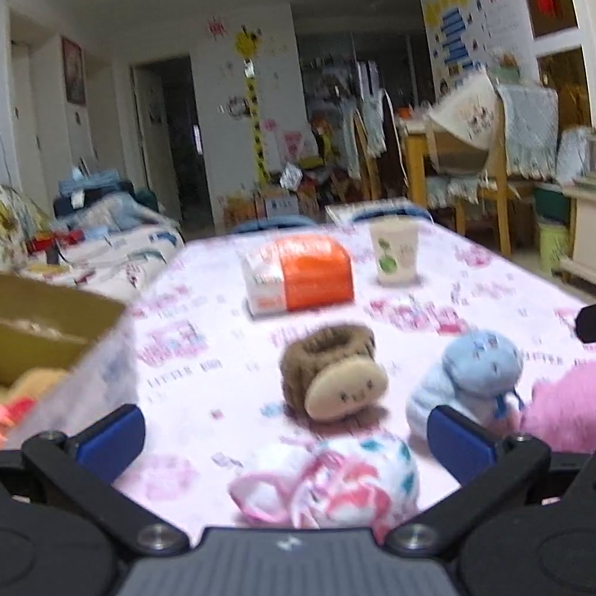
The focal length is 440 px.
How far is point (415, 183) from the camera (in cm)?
197.4
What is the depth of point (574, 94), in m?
1.49
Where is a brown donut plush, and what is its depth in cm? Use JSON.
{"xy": [331, 375], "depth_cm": 26.8}
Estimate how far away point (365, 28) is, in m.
3.78
